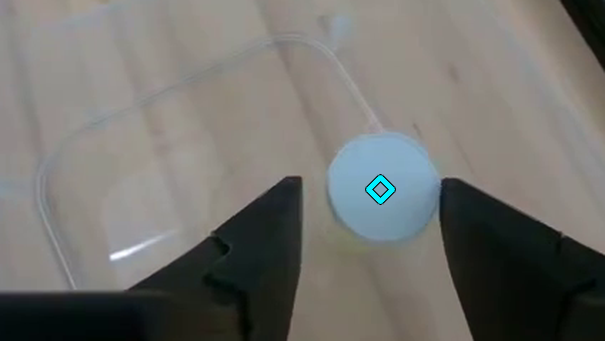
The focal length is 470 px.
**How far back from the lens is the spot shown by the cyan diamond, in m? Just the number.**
0.106

